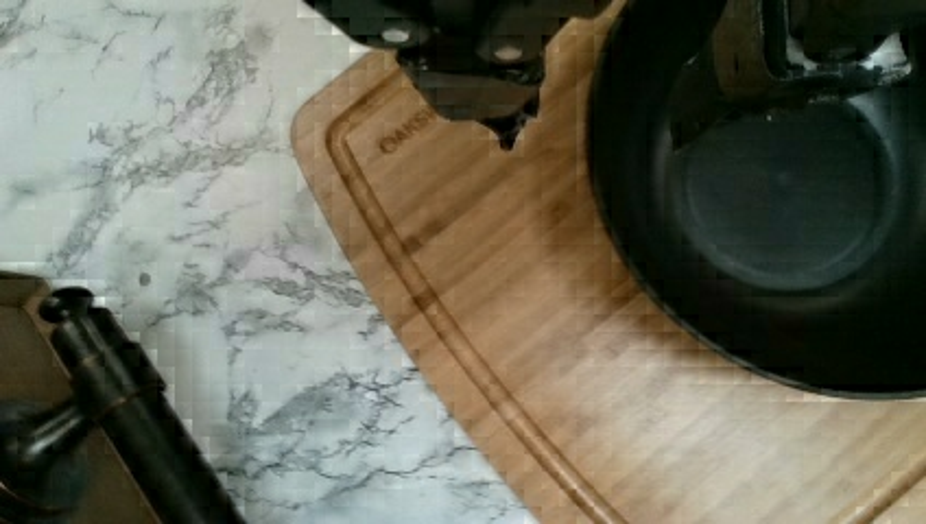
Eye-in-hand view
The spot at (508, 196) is 1.8 cm above the work surface.
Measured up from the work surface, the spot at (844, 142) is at 1.5 cm.
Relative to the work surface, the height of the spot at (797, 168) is 1.5 cm.
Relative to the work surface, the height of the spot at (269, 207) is 0.0 cm.
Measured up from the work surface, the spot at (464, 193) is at 1.8 cm.
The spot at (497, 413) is 1.7 cm above the work surface.
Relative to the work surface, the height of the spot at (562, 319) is 1.7 cm.
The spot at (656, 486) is 1.6 cm above the work surface.
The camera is 30.3 cm above the work surface.
